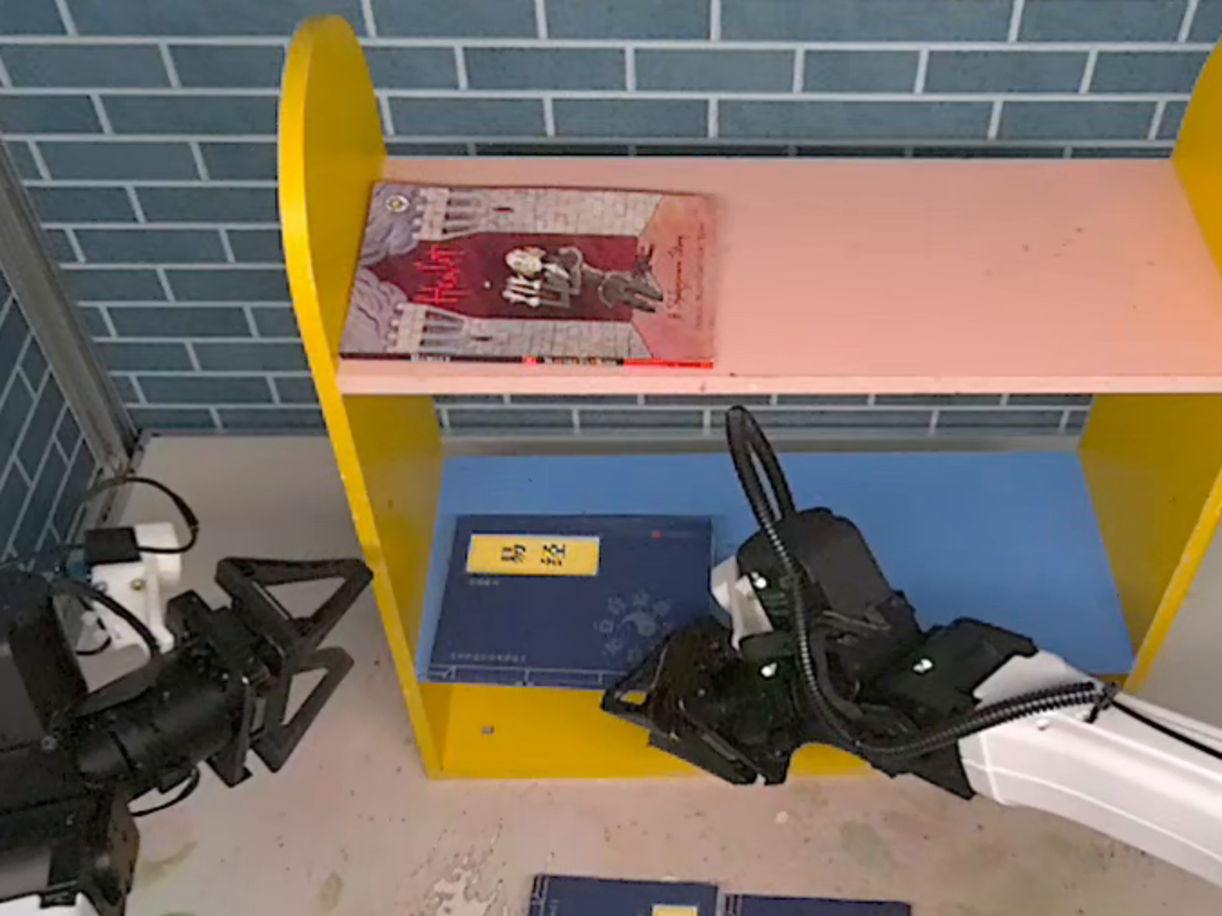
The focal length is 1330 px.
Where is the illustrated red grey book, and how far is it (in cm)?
(542, 277), 74.1 cm
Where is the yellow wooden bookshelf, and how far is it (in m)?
(533, 370), 0.701 m
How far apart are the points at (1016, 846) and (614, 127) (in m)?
0.628
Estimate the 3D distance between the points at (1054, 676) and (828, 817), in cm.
39.5
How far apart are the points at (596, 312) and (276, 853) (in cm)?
50.3
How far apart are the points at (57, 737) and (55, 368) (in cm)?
71.9
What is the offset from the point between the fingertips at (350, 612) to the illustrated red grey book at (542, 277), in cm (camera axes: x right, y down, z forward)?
11.1, -18.7, -1.6
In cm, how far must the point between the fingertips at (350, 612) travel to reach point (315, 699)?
5.4
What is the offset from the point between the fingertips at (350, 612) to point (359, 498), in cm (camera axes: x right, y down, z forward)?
0.2, -6.5, 1.2
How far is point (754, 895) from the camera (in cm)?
94.5
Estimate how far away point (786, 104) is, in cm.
101.8
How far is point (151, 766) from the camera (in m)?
0.647
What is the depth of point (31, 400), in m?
1.165
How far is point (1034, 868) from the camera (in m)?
0.965
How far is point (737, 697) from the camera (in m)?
0.771
